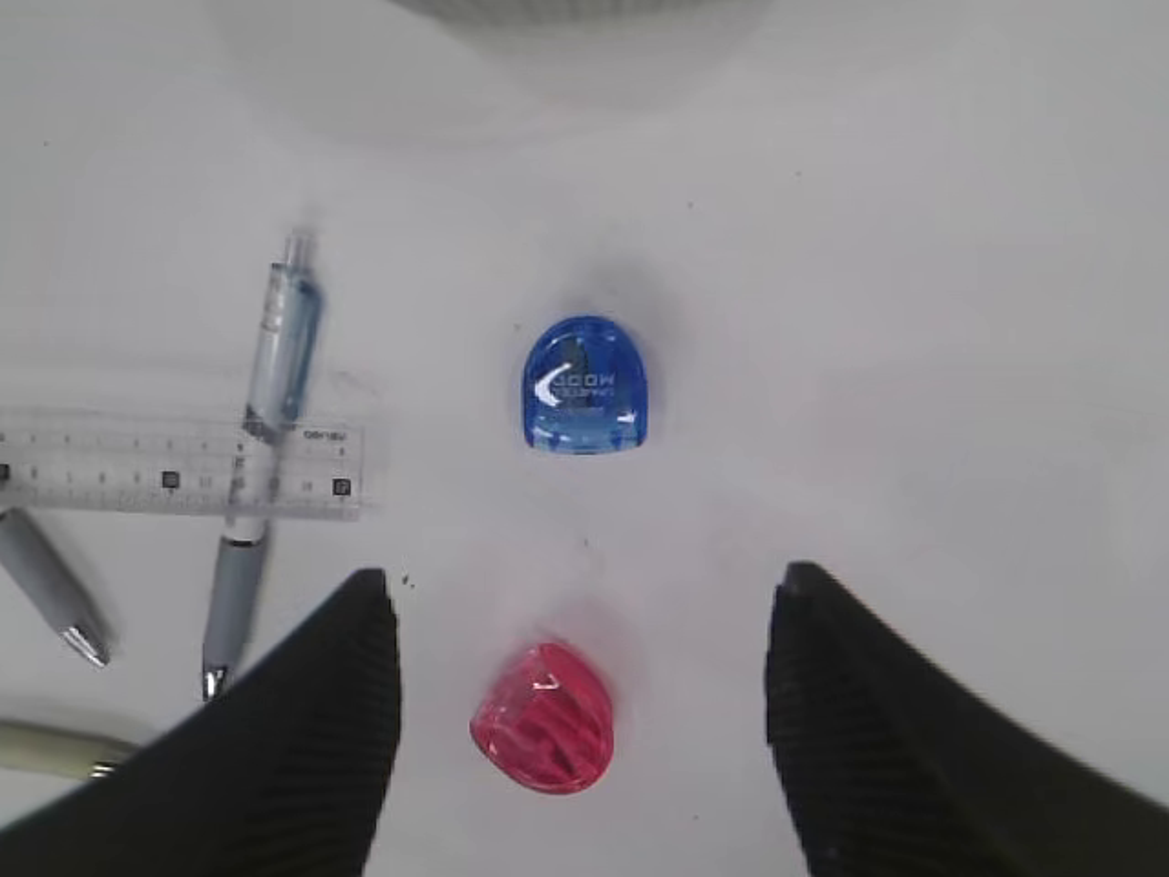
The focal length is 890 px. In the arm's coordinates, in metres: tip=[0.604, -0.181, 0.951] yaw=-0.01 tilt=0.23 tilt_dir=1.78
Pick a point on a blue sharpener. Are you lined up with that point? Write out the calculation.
Blue sharpener: pixel (585, 386)
Going straight down, the gripper lands at: (594, 396)
Gap right in the picture ≈ -0.002 m
Gap up in the picture ≈ 0.003 m
Picture right, in the arm's axes = (cos(yaw), sin(yaw)) = (cos(-0.01), sin(-0.01)) = (1.000, -0.010)
Picture up, in the arm's axes = (-sin(yaw), cos(yaw)) = (0.010, 1.000)
Move = gap right * picture right + gap up * picture up = -0.002 * (1.000, -0.010) + 0.003 * (0.010, 1.000) = (-0.002, 0.003) m
Goal = tip + move = (0.604, -0.181) + (-0.002, 0.003) = (0.602, -0.178) m
Length of the move = sqrt((-0.002)^2 + 0.003^2) = 0.004 m
Lined up (within 0.02 m)? 0.004 < 0.02, so yes
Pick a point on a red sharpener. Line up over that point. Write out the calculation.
Red sharpener: pixel (547, 715)
Going straight down, the gripper lands at: (594, 396)
Gap right in the picture ≈ -0.013 m
Gap up in the picture ≈ -0.096 m
Picture right, in the arm's axes = (cos(yaw), sin(yaw)) = (cos(-0.01), sin(-0.01)) = (1.000, -0.010)
Picture up, in the arm's axes = (-sin(yaw), cos(yaw)) = (0.010, 1.000)
Move = gap right * picture right + gap up * picture up = -0.013 * (1.000, -0.010) + (-0.096) * (0.010, 1.000) = (-0.014, -0.096) m
Goal = tip + move = (0.604, -0.181) + (-0.014, -0.096) = (0.590, -0.277) m
Length of the move = sqrt((-0.014)^2 + (-0.096)^2) = 0.097 m
Lined up to begin with (within 0.02 m)? 0.097 >= 0.02, so no
